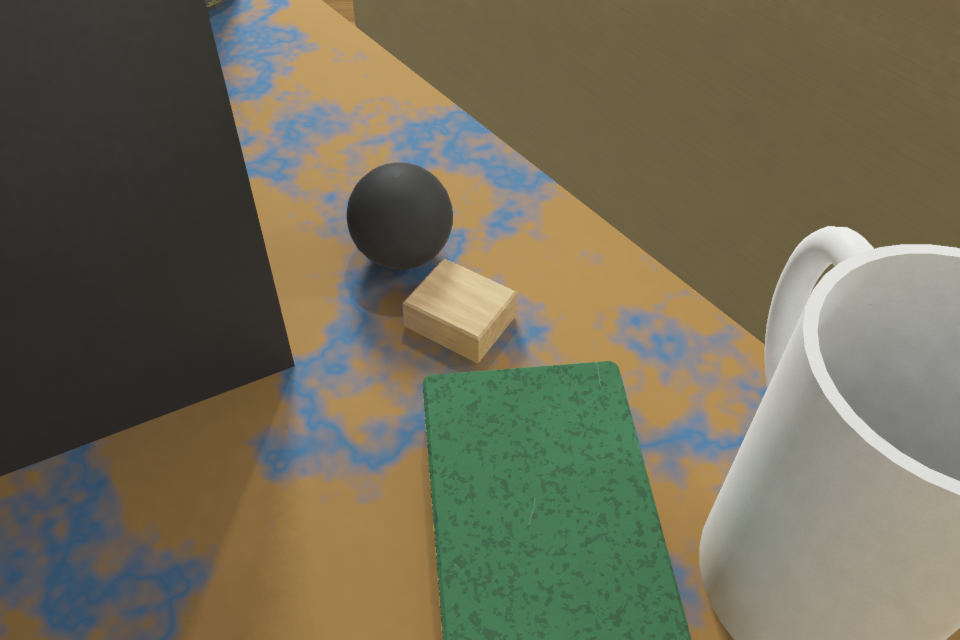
From the viewpoint of this photo, the point at (537,508) is 0.238 m away.
Relative to the camera, the point at (470,632) sits at a depth of 0.215 m.
From where the picture was taken, the mug near (824,477) is about 0.177 m away.
